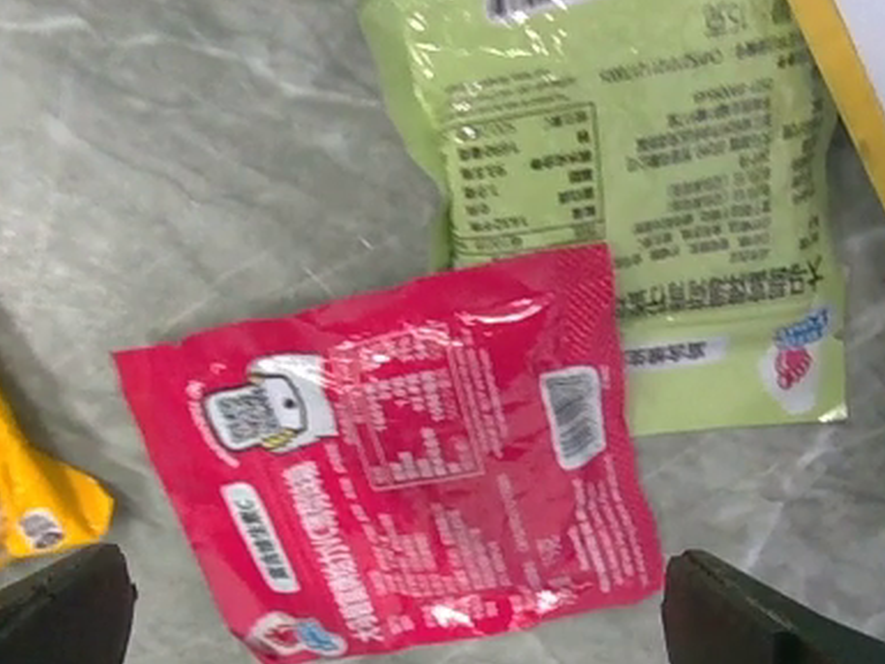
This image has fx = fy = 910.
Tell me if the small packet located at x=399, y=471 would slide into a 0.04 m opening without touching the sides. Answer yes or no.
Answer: No.
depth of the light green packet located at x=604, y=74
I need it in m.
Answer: 0.153 m.
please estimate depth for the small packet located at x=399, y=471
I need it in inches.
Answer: 7.5 in.
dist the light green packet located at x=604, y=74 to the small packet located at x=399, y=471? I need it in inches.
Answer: 3.4 in.
